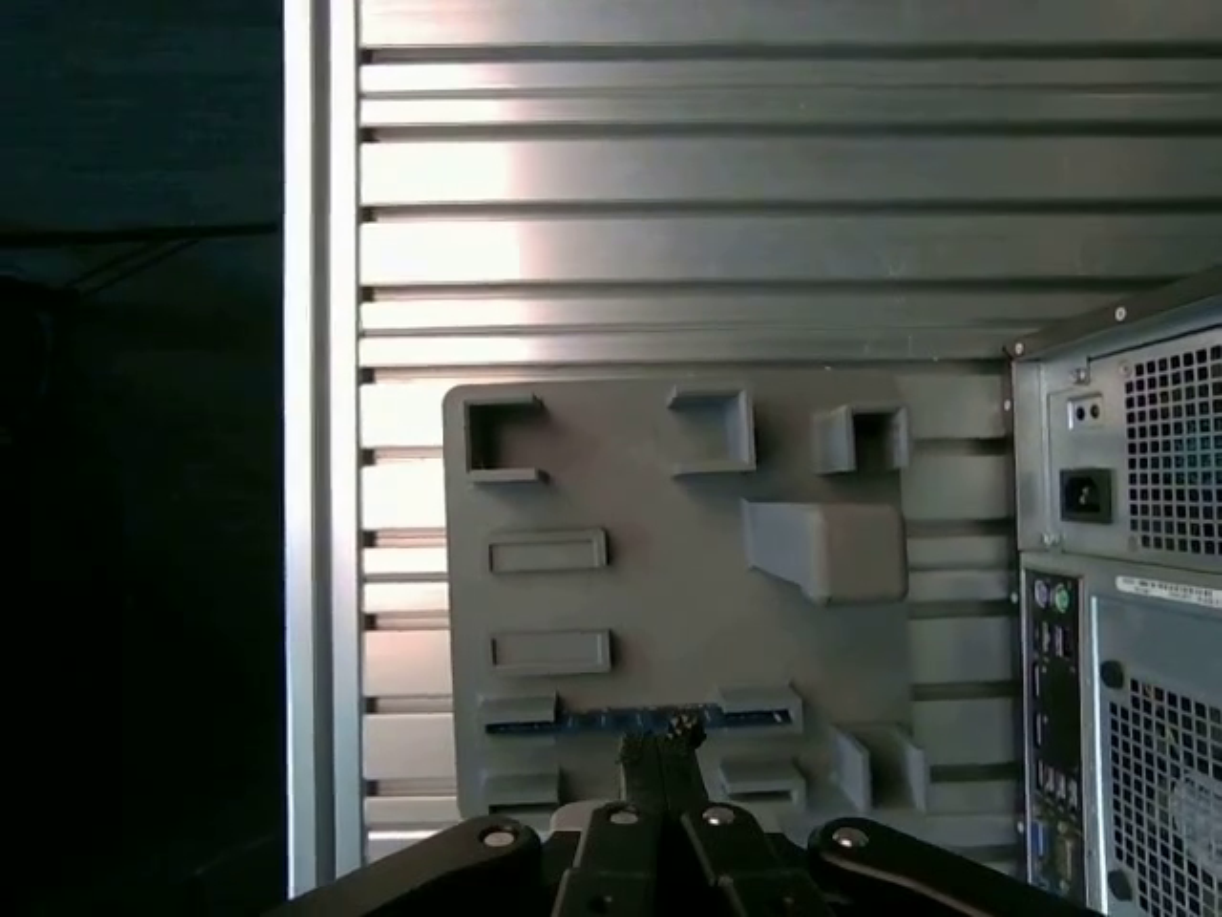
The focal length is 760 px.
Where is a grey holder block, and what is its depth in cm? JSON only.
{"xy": [842, 553], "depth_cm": 22.2}
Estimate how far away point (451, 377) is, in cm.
37.1
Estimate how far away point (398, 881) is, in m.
0.093
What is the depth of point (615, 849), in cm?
10.1
